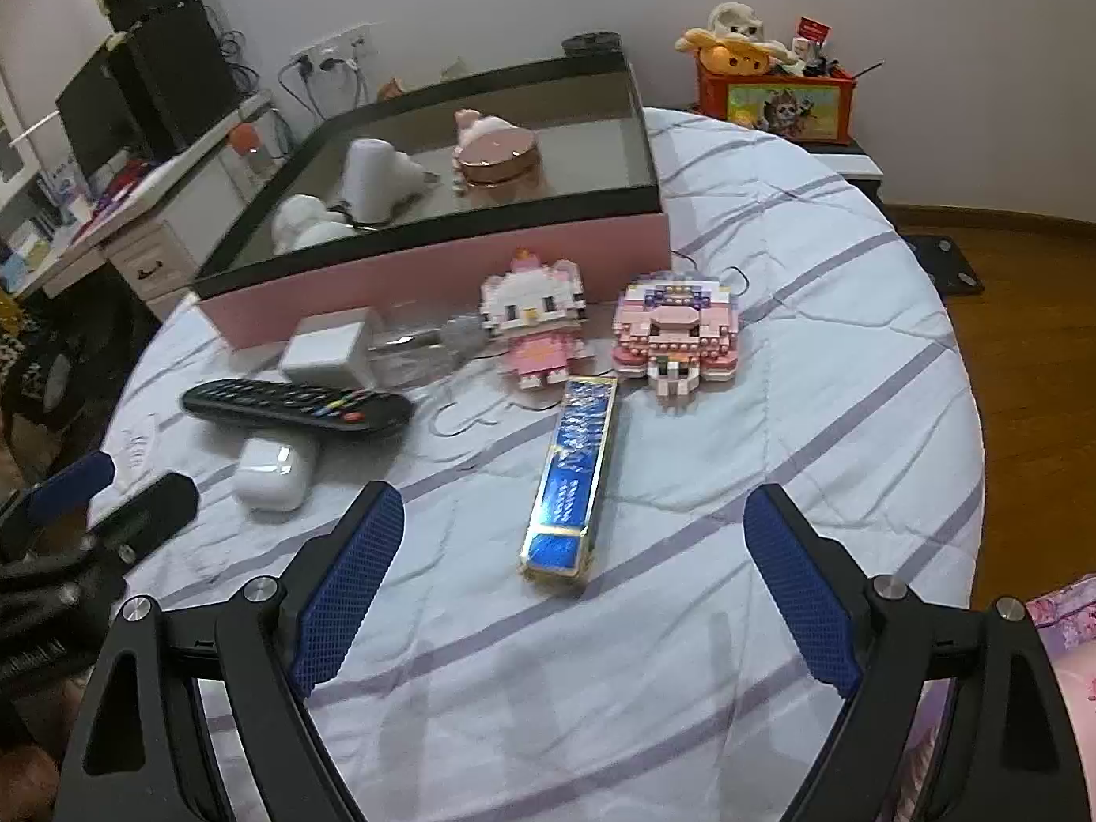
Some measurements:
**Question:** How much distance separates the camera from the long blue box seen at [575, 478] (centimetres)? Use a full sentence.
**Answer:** The depth at the long blue box seen at [575, 478] is 16.0 centimetres.

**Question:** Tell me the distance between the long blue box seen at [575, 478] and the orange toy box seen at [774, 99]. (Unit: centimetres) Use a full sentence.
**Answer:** The estimated distance from the orange toy box seen at [774, 99] to the long blue box seen at [575, 478] is 96.3 centimetres.

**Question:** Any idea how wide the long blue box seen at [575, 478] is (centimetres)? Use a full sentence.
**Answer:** The true width of the long blue box seen at [575, 478] is 2.0 centimetres.

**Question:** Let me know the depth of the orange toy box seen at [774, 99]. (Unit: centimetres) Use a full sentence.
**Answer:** The orange toy box seen at [774, 99] lies at roughly 82.3 centimetres from the camera.

